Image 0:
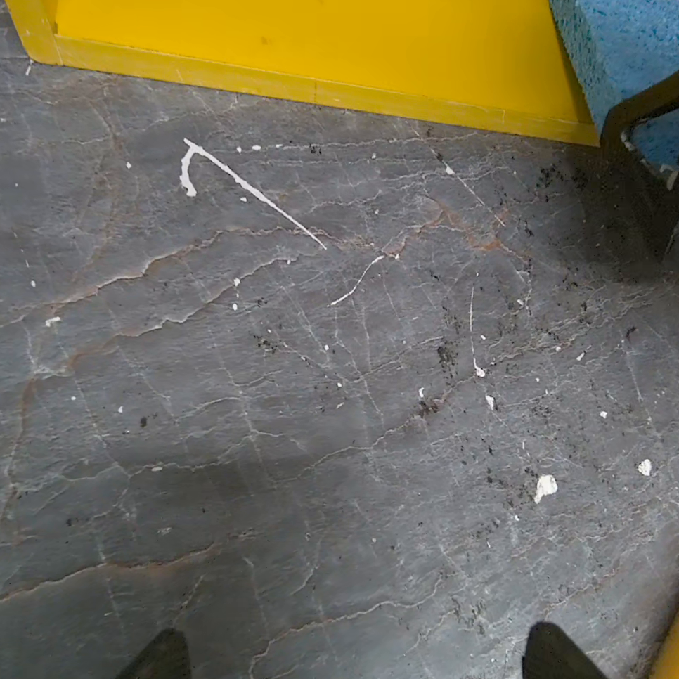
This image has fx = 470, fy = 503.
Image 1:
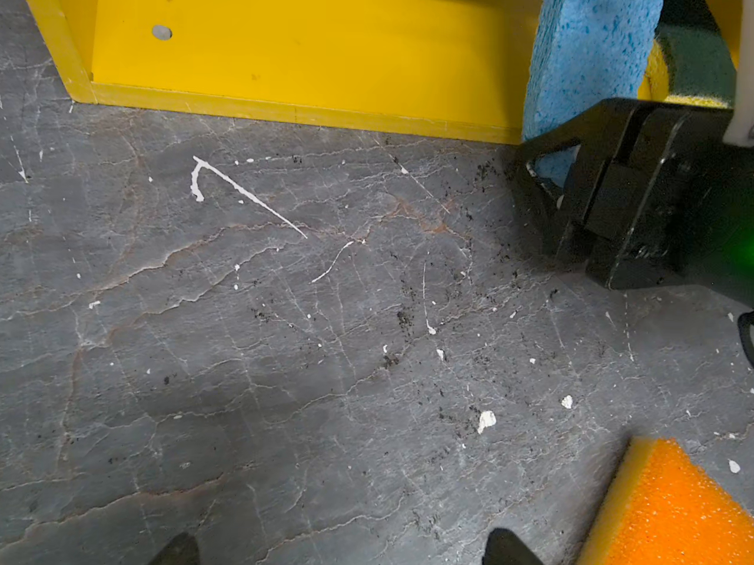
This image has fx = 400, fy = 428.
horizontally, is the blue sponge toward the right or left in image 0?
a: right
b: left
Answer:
a
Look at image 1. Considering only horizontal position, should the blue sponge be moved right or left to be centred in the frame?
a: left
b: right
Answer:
a
